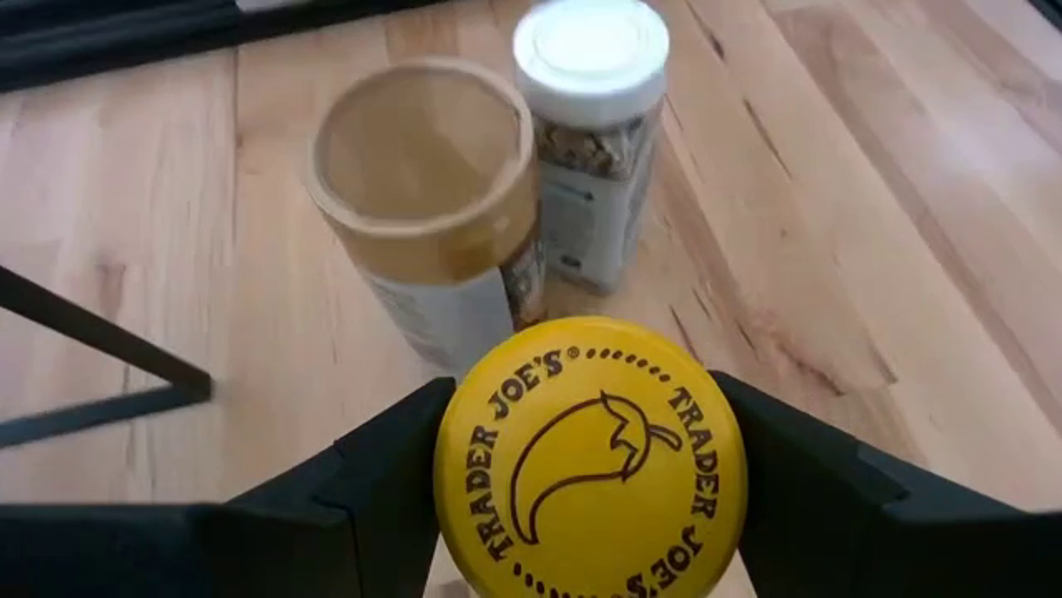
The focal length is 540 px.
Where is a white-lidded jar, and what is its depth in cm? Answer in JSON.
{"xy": [588, 42], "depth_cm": 15.0}
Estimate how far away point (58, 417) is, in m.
0.223
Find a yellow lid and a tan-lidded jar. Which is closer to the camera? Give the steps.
Yellow lid: at (591, 454), depth ≈ 7.6 cm
Tan-lidded jar: at (422, 183), depth ≈ 13.2 cm
Comparison: 7.6 < 13.2
Answer: yellow lid
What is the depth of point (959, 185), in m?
0.250
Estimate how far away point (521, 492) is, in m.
0.074
